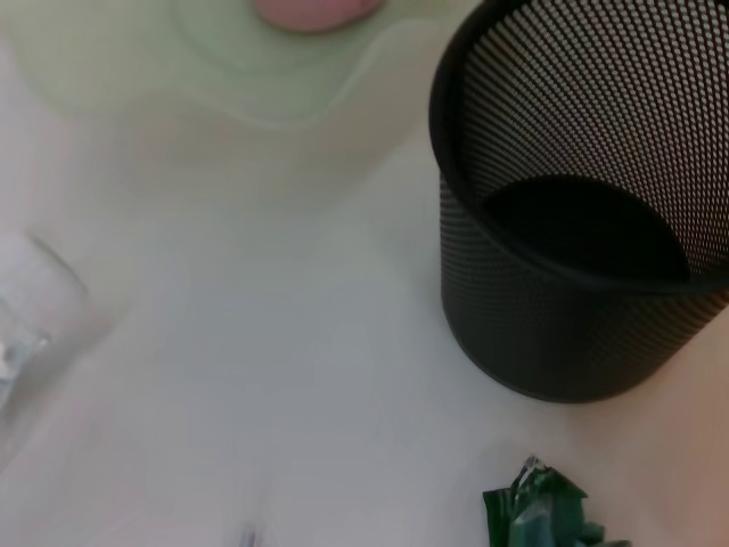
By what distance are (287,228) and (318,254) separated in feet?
0.053

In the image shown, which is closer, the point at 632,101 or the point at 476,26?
the point at 476,26

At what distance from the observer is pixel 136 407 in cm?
23.3

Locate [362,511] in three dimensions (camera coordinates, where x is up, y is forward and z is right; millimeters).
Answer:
(-72, 212, -3)

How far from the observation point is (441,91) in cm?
14.9

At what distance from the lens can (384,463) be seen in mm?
217

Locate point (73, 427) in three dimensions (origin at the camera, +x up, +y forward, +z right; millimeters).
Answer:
(-51, 232, -100)

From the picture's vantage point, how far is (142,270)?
25.3 centimetres

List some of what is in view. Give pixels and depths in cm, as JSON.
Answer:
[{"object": "pen holder", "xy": [571, 286], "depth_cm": 13.5}]

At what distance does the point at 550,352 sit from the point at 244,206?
5.21 inches

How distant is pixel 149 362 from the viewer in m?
0.239

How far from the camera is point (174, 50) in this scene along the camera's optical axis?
0.957 feet

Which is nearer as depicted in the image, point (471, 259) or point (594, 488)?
point (471, 259)

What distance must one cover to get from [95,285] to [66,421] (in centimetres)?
4.9

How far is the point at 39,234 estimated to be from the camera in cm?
26.4

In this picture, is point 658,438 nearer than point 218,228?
Yes

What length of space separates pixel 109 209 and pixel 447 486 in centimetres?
16.1

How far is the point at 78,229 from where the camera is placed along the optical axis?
10.35 inches
